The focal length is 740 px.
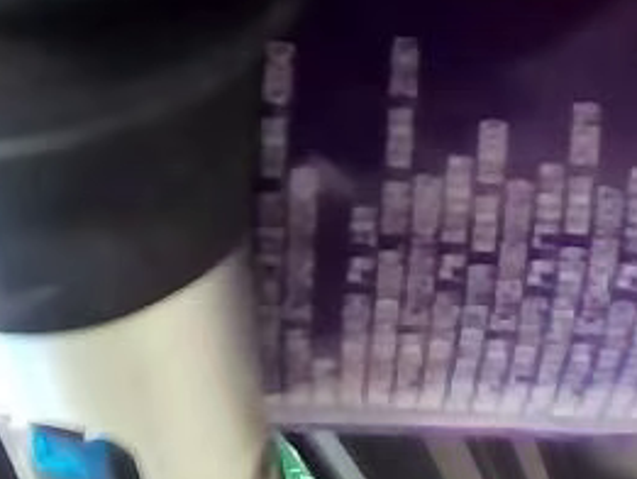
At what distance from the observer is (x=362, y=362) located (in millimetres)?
84

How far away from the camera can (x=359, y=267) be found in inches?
3.01

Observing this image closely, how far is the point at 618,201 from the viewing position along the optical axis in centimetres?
7.2

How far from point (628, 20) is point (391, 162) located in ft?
0.09

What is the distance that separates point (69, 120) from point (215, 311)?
24mm

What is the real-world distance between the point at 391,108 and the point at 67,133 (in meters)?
0.03

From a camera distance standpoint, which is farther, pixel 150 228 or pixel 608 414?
pixel 608 414

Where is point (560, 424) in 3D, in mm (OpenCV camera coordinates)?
(27, 21, 87)

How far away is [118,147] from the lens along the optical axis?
55mm

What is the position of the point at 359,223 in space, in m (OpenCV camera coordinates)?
(0.004, -0.002, 0.074)

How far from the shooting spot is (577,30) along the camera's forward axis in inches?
2.82

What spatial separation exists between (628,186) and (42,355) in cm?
5.7

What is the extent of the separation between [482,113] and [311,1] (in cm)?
2.0

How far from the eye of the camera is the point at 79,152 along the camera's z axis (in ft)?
0.18

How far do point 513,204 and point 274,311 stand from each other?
2.7 centimetres

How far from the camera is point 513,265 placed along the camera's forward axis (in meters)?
0.07

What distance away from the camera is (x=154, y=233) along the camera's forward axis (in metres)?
0.06

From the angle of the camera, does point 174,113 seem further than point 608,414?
No

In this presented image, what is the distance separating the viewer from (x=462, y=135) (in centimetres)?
7.1

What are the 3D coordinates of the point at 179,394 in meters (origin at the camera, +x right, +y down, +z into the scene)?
(-0.013, 0.014, 0.071)
